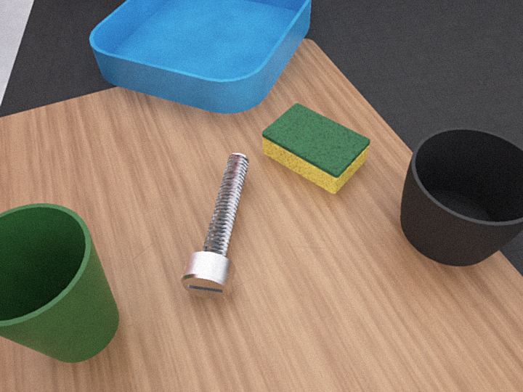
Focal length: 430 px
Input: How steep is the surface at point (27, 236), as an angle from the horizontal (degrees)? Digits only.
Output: 83
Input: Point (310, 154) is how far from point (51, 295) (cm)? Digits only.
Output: 24
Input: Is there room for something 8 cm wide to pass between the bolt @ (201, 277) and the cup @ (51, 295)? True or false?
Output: False.
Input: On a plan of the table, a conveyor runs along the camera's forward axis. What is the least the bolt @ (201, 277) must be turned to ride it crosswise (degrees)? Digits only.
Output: 81
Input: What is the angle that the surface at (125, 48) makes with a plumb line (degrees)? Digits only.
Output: 90
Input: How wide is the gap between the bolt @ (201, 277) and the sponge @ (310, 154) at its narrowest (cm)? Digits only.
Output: 3
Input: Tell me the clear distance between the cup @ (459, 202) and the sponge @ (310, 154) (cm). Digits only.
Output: 5
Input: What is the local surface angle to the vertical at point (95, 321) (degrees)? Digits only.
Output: 7
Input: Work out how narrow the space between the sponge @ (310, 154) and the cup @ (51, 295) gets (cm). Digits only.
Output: 19
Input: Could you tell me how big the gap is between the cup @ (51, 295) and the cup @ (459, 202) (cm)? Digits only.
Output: 22
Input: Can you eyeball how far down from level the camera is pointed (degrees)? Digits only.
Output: 52
